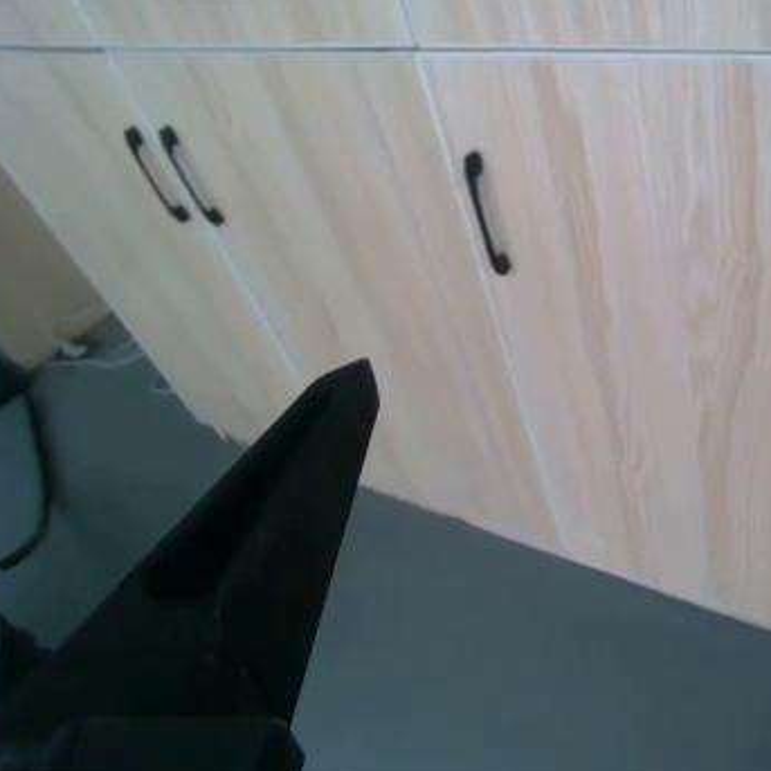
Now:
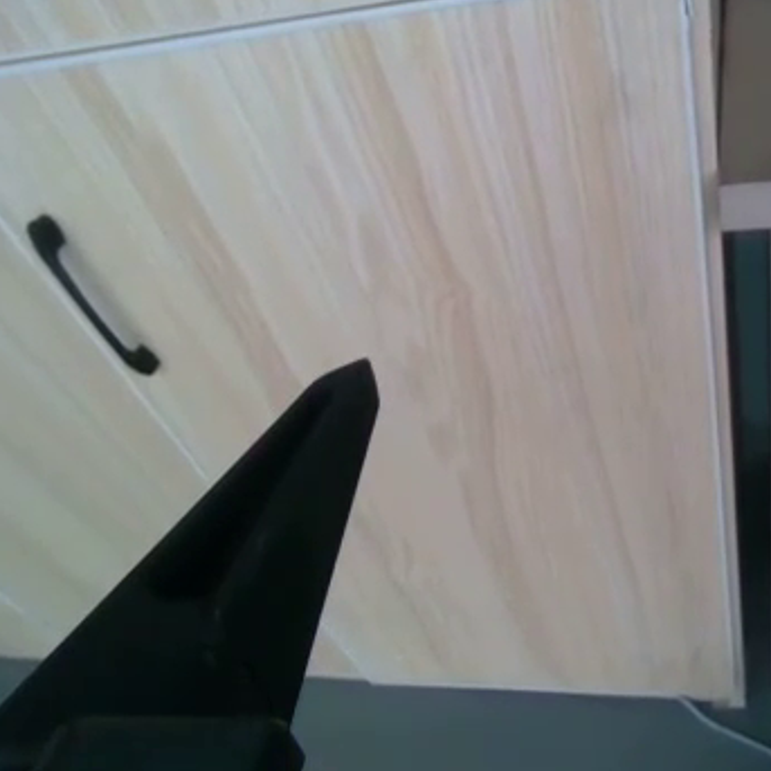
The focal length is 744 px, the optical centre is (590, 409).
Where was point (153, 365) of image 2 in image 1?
[506, 268]
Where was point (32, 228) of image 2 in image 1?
[466, 158]
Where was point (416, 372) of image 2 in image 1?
[699, 316]
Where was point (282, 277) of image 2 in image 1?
[624, 226]
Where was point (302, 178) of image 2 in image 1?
[666, 160]
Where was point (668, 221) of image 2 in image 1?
out of view
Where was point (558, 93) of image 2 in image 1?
out of view
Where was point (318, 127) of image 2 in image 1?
[692, 127]
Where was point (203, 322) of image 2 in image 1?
[554, 247]
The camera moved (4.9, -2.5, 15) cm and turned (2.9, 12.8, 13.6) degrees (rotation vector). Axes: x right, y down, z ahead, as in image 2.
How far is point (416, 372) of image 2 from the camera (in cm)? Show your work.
Match in image 1: (699, 316)
Lens distortion: small
Corrected for the turn = (699, 316) rotated by (-2.9, -12.8, -13.6) degrees = (513, 351)
Disparity in x = 513 - 416 = 97 px
Pixels from centre = 513 - 590 = -77 px
Depth = (focal length * move right - pixels from centre * move ahead) / disparity = (744 * 4.9 - (-77) * 15) / 97 = (3645.6 - (-1155)) / 97 = 4800.6 / 97 = 49.5 cm
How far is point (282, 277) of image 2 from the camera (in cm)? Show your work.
Match in image 1: (624, 226)
Lens distortion: small
Corrected for the turn = (624, 226) rotated by (-2.9, -12.8, -13.6) degrees = (418, 279)
Disparity in x = 418 - 282 = 136 px
Pixels from centre = 418 - 590 = -172 px
Depth = (focal length * move right - pixels from centre * move ahead) / disparity = (744 * 4.9 - (-172) * 15) / 136 = (3645.6 - (-2580)) / 136 = 6225.6 / 136 = 45.8 cm
